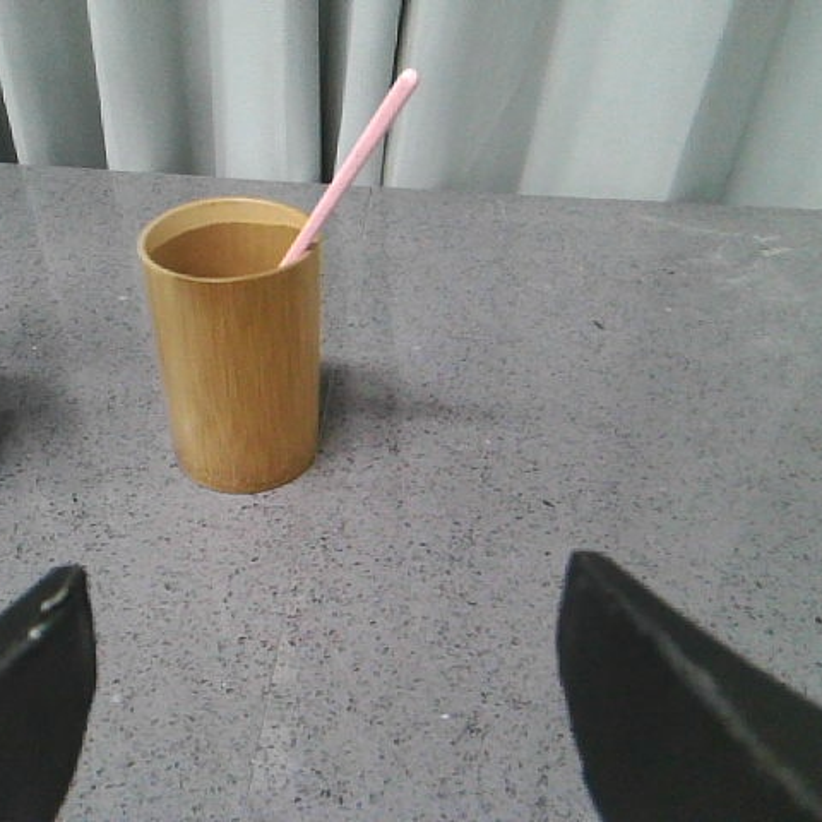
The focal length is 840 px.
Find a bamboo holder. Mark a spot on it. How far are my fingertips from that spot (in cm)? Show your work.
Where the fingertips would meet: pixel (344, 622), depth ~ 11.7 cm
Bamboo holder: pixel (235, 343), depth ~ 36.9 cm
Ahead = object depth - fingertip depth = 36.9 - 11.7 = 25.2 cm
Right of the fingertips ~ -4.1 cm
Down from the fingertips ~ -5.3 cm
Distance = sqrt(ahead**2 + right**2 + down**2) = sqrt(25.2**2 + (-4.1)**2 + (-5.3)**2) = 26.1 cm
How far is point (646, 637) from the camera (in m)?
0.09
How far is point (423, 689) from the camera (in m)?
0.35
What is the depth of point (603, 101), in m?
0.67
